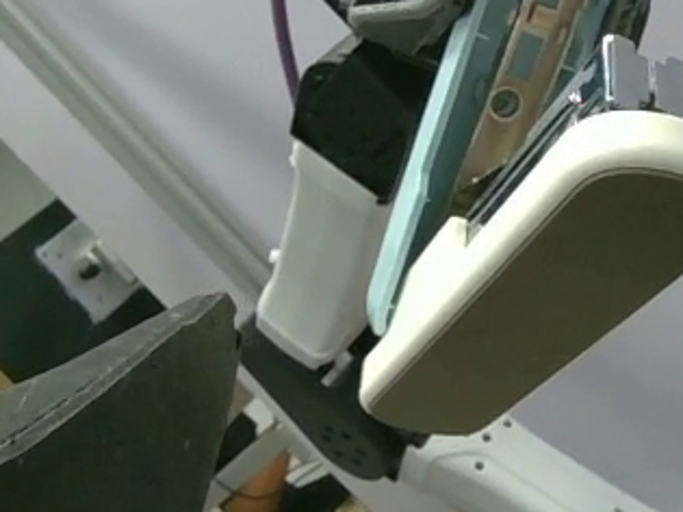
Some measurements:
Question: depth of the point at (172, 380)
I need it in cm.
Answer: ~12.5 centimeters.

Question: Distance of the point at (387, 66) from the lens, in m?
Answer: ~0.378 meters.

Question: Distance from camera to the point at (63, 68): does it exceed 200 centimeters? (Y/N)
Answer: N.

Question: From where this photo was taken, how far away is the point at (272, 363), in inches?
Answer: ~23.0 inches.

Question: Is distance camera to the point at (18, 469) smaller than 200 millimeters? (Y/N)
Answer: Y.

